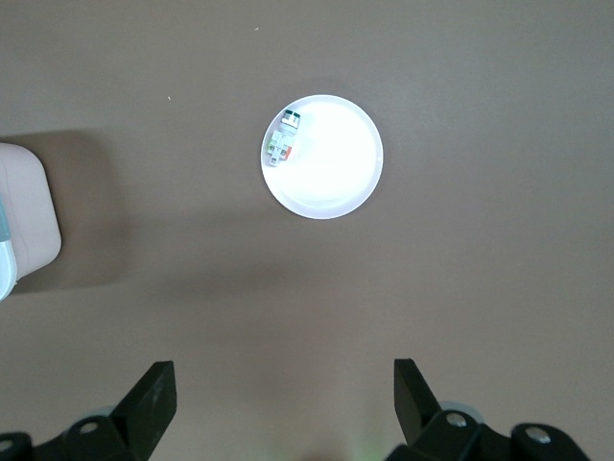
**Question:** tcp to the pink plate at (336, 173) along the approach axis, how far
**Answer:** About 431 millimeters

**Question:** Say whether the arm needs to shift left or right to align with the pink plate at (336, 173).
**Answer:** Right

